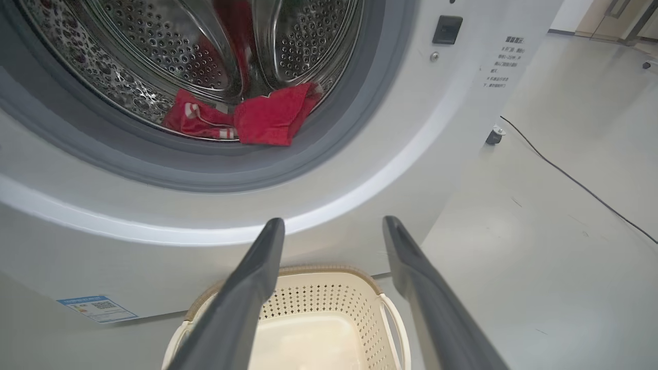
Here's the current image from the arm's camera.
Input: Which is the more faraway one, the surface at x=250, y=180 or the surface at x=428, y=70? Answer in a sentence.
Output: The surface at x=250, y=180 is the more distant one.
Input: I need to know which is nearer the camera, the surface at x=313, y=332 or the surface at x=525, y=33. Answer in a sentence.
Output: It's the surface at x=525, y=33.
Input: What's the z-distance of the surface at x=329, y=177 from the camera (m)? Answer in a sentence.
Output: I'd say 0.299 meters.
